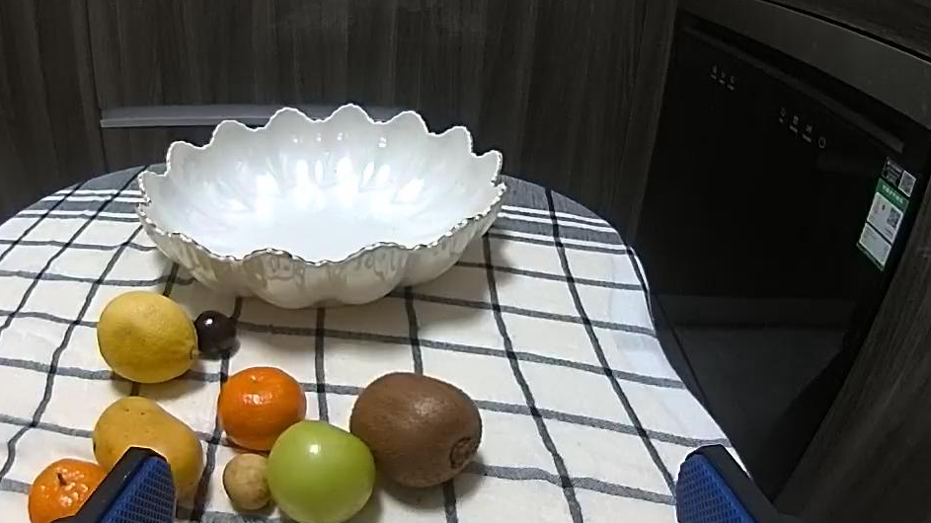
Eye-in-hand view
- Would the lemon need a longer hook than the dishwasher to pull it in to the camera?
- No.
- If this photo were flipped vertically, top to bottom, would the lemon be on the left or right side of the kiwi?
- Left.
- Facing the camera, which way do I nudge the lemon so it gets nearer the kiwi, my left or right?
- Left.
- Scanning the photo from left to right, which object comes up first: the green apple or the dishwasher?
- The green apple.
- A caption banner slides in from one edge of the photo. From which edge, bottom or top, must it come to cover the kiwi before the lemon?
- Bottom.
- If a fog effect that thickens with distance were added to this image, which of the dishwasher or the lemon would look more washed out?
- The dishwasher.
